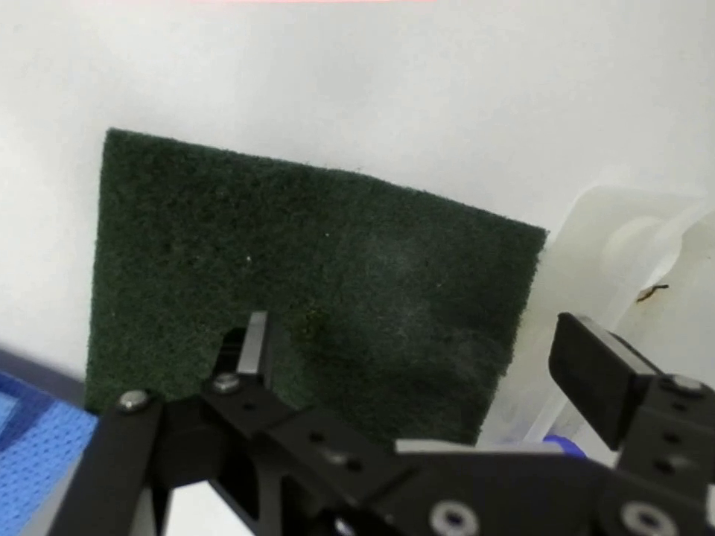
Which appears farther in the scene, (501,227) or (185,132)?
(501,227)

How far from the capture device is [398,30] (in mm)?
171

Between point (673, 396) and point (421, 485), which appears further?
point (673, 396)

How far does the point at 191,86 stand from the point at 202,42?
0.013m

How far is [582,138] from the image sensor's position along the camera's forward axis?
21.3 centimetres

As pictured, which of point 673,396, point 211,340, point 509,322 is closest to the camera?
point 673,396

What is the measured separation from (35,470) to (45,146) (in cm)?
11.2

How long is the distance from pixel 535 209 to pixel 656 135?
0.055 meters

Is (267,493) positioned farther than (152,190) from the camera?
No

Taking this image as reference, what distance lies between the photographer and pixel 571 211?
9.02 inches

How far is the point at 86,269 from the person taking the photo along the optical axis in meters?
0.173

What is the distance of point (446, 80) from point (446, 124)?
15mm

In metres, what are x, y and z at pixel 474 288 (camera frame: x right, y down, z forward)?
(0.043, 0.008, 0.204)

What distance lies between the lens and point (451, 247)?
0.197 meters

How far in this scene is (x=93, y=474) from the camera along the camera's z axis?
86 mm

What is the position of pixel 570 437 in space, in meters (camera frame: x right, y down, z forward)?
(0.112, 0.089, 0.296)

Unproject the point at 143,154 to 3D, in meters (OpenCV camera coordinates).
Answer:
(-0.063, -0.033, 0.156)

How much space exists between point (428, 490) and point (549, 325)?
194 mm

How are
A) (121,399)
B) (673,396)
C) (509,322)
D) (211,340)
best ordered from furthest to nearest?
(509,322) > (211,340) > (673,396) > (121,399)

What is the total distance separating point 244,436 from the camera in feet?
0.325

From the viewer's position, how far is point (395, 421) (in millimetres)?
213

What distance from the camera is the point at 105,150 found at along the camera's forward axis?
15.4 centimetres

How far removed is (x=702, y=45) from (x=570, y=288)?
10.5 cm
